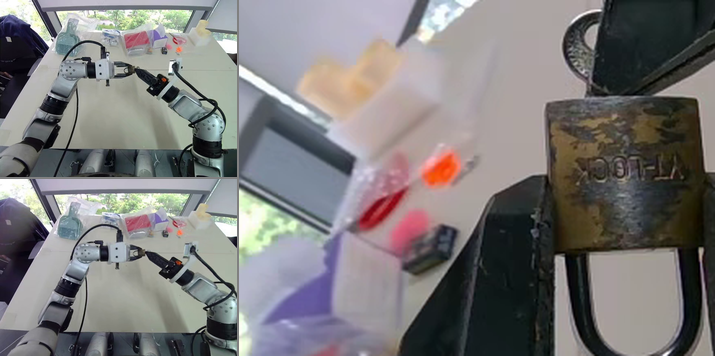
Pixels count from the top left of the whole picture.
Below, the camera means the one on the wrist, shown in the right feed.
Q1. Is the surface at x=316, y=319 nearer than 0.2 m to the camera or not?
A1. No.

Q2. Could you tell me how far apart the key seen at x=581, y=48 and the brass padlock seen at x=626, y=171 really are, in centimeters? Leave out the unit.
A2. 2.5

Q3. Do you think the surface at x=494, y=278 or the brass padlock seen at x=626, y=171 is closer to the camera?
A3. surface at x=494, y=278

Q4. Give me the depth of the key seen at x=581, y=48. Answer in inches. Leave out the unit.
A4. 4.3

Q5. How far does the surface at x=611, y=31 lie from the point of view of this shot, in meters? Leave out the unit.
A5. 0.103

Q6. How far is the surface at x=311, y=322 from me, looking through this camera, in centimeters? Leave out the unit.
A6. 46.1

